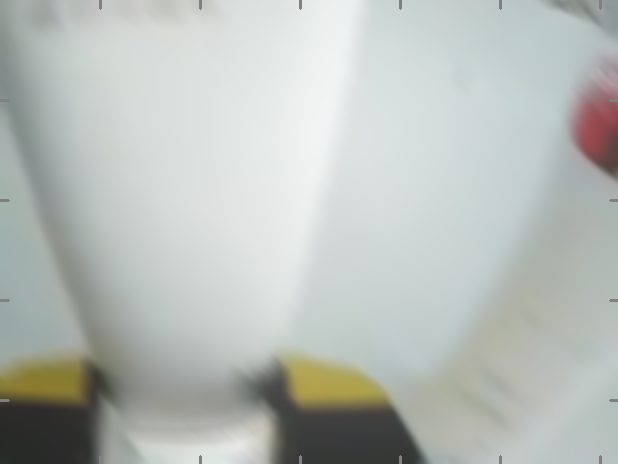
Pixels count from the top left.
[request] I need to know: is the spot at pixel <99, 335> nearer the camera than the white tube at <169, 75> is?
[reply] No
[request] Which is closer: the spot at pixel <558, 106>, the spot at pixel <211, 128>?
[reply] spot at pixel <211, 128>
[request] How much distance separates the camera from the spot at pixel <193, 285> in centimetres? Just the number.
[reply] 6.7
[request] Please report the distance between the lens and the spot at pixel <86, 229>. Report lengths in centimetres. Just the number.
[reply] 5.7
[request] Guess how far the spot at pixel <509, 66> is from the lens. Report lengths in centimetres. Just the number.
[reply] 45.3
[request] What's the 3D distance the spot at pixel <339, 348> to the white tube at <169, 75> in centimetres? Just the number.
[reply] 15.5
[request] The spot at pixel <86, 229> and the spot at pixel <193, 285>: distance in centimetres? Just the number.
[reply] 1.8
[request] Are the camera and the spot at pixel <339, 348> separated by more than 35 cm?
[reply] No
